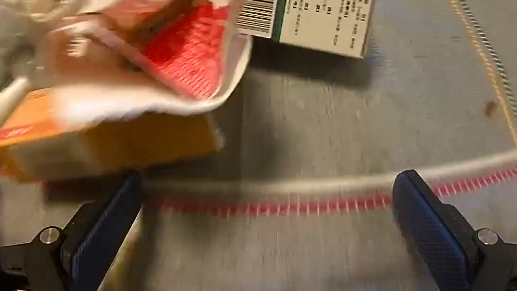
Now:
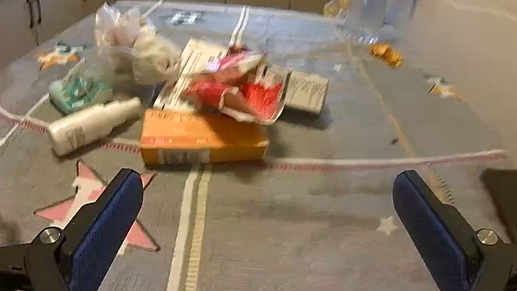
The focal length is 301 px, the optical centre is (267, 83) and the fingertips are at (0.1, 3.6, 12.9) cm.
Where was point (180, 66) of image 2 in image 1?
out of view
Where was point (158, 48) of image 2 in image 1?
out of view
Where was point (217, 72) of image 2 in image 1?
[112, 7]
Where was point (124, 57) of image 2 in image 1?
out of view
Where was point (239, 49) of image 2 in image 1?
out of view
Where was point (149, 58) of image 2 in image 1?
[20, 2]
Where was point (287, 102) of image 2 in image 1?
[287, 38]
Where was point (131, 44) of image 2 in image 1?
out of view
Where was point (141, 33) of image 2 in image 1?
out of view
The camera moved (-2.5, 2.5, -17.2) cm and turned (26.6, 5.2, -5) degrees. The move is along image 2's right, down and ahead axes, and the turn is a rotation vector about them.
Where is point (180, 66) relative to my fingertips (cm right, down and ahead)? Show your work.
In image 1: out of view, so can't triangulate
Estimated depth: about 32.2 cm
Right of the camera: about -9.6 cm
Down from the camera: about -2.0 cm
From the fingertips = (right, down, depth) - fingertips = (-9.6, -2.0, 32.2) - (0.1, 3.6, 12.9) = (-9.7, -5.6, 19.3) cm
Would the fingertips close on that exact spot? no
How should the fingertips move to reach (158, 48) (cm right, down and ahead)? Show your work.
In image 1: out of view, so can't triangulate
Estimated depth: about 29.9 cm
Right of the camera: about -11.5 cm
Down from the camera: about -3.7 cm
From the fingertips = (right, down, depth) - fingertips = (-11.5, -3.7, 29.9) - (0.1, 3.6, 12.9) = (-11.6, -7.3, 17.0) cm
Would the fingertips close on that exact spot? no
